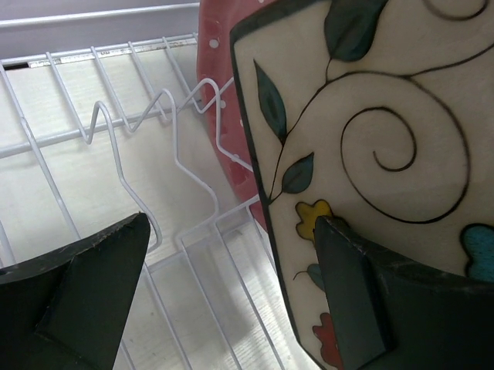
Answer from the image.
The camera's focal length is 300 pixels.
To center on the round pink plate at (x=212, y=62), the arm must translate left.
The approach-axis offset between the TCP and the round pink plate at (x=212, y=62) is 120 mm.
